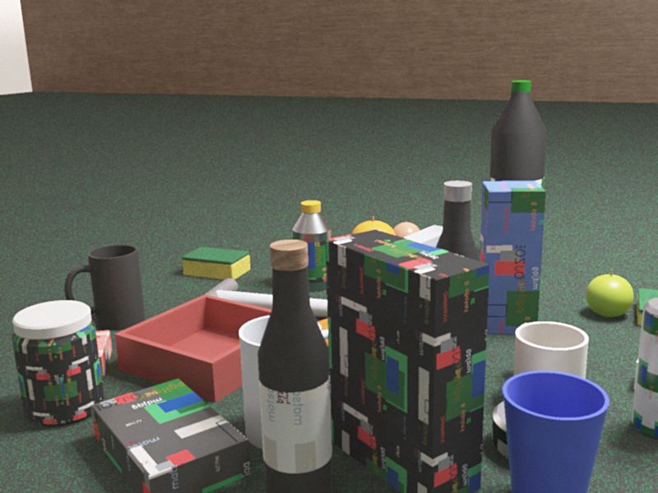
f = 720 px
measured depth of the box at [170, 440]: 26.0 inches
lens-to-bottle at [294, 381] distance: 22.9 inches
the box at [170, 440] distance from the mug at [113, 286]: 15.3 inches
